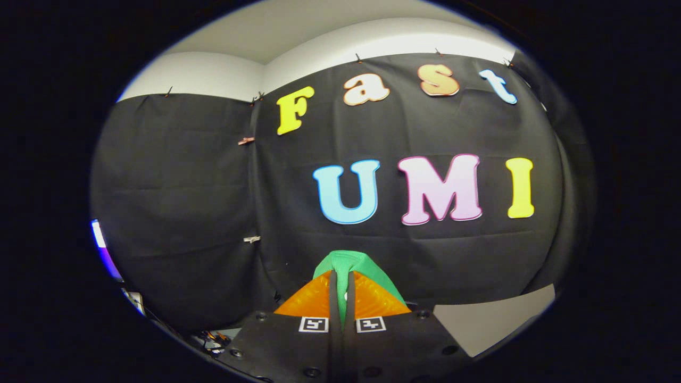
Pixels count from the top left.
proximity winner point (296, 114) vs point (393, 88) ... point (393, 88)
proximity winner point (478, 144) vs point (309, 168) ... point (478, 144)
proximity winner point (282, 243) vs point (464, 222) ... point (464, 222)
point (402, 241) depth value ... 27.9 inches
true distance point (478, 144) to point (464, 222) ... 15.6 inches
